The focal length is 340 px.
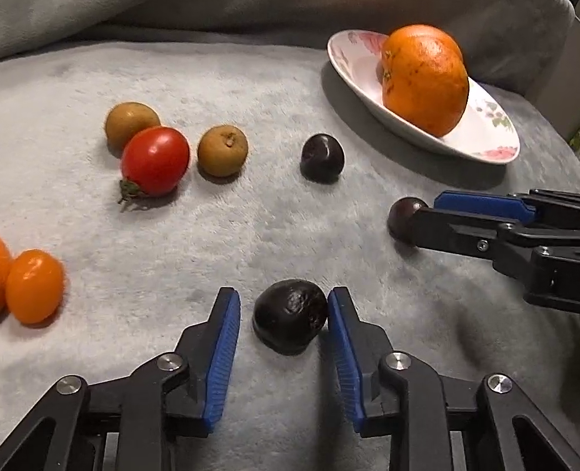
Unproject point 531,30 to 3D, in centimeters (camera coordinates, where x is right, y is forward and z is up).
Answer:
(34.0, 31.9, 27.4)

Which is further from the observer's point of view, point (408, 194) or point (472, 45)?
point (472, 45)

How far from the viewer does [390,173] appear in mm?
204

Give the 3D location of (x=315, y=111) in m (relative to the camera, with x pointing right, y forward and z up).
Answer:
(0.017, 0.221, 0.084)

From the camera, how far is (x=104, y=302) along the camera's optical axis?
0.378ft

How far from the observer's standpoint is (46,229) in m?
0.123

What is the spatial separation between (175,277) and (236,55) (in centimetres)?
19.5

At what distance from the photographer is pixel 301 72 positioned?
24.8 centimetres

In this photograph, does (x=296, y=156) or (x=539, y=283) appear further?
(x=296, y=156)

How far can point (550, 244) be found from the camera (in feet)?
0.325

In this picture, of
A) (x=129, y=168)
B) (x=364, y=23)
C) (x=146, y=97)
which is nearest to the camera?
(x=129, y=168)

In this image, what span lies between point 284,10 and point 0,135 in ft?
0.793

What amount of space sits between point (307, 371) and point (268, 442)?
3.1 centimetres

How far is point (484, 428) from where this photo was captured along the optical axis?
0.196ft

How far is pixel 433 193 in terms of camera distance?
0.204 metres

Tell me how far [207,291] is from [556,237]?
5.35 inches

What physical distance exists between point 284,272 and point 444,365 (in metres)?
0.084

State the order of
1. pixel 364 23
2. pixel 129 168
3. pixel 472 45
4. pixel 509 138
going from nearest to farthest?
pixel 129 168, pixel 509 138, pixel 364 23, pixel 472 45

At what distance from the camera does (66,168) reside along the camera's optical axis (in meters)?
0.144

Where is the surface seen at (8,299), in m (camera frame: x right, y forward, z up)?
(-0.103, 0.092, -0.026)

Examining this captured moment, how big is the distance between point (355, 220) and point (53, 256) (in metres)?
0.141

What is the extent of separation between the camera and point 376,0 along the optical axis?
0.257m

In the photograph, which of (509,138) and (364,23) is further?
(364,23)
